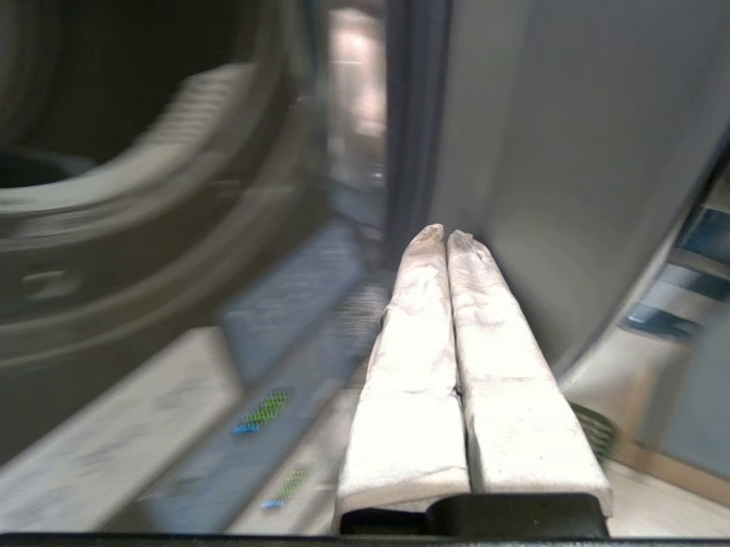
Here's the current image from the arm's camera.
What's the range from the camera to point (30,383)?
about 0.358 m
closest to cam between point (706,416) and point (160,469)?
point (160,469)
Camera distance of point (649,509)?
about 1.559 m
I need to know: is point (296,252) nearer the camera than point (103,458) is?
no
